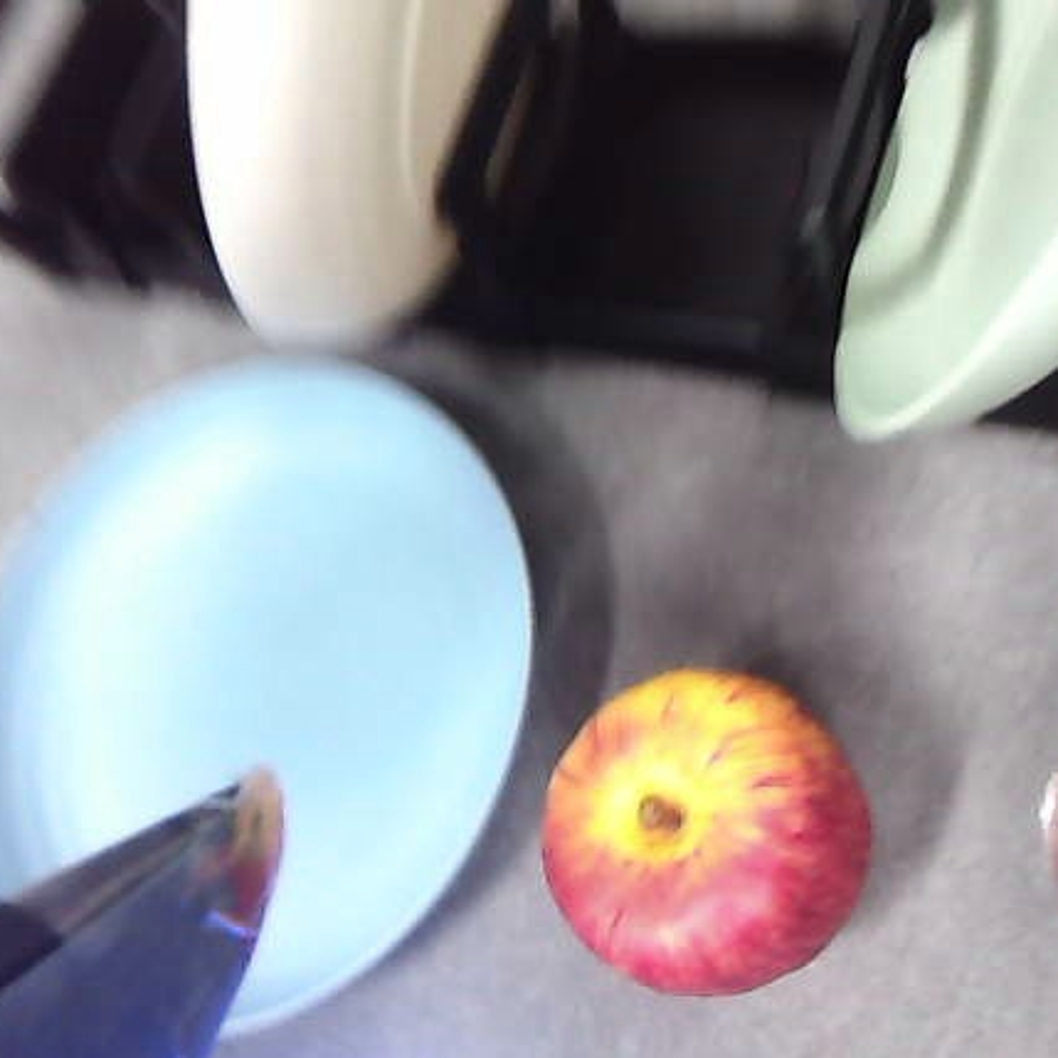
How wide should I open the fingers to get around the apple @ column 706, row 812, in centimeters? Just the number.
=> 6.9
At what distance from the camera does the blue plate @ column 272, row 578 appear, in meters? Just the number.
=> 0.359
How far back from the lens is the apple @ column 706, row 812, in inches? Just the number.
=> 9.1
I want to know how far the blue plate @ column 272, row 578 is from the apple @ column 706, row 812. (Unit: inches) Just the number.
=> 7.6
